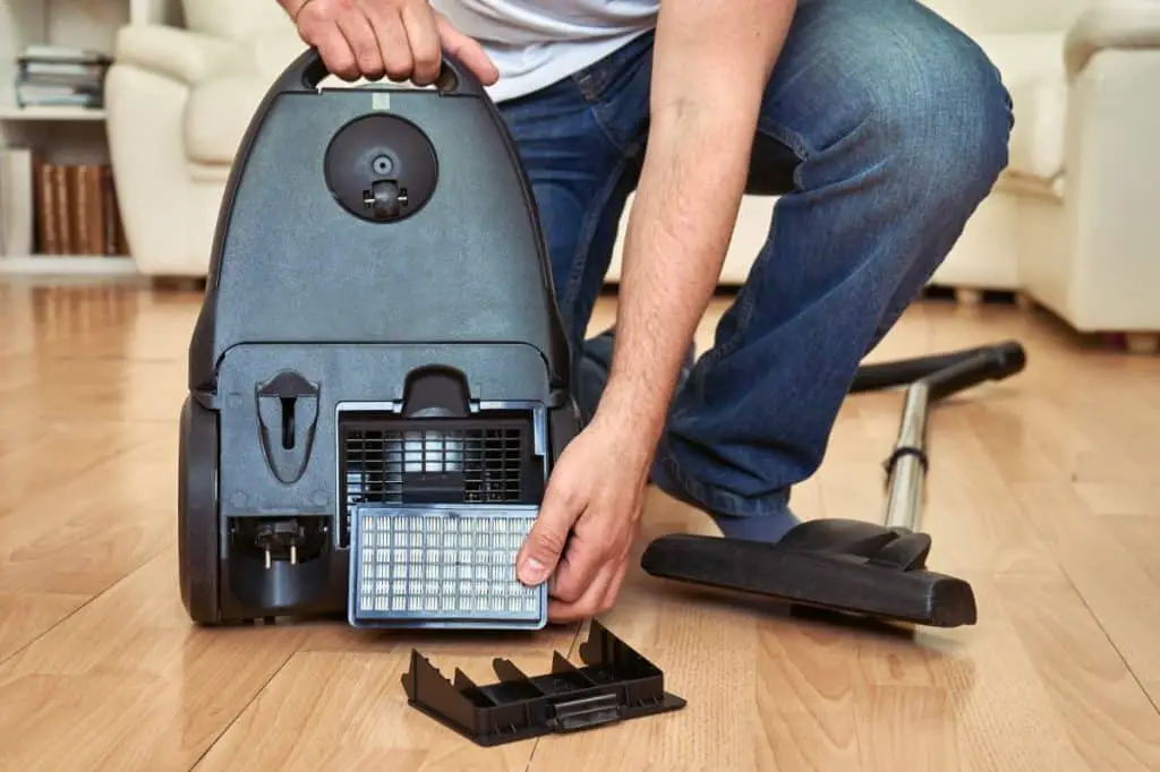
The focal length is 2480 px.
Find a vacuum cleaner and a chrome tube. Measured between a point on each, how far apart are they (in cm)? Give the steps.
Vacuum cleaner: at (373, 365), depth ≈ 172.2 cm
Chrome tube: at (909, 462), depth ≈ 225.3 cm
Gap across the image ≈ 45.1 cm
Depth gap = 225.3 - 172.2 = 53.1 cm
Total distance = √(gap across the image² + depth gap²) = √(45.1² + 53.1²) = 69.7 cm
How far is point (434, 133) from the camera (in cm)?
173.0
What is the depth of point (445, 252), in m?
1.73
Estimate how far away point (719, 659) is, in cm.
170.8
